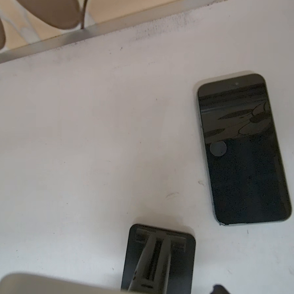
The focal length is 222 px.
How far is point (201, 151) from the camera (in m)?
0.248
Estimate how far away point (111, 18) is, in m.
0.325
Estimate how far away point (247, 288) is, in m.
0.215
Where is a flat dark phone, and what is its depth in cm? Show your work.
Position in the image: (243, 151)
Edge pixels: (226, 78), (255, 223)
Size in pixels = sqrt((255 - 226)^2 + (223 - 78)^2) = 148 px
Physical size: about 14.9 cm
Distance = focal length * physical size / size in pixels = 222 * 14.9 / 148 = 22.4 cm
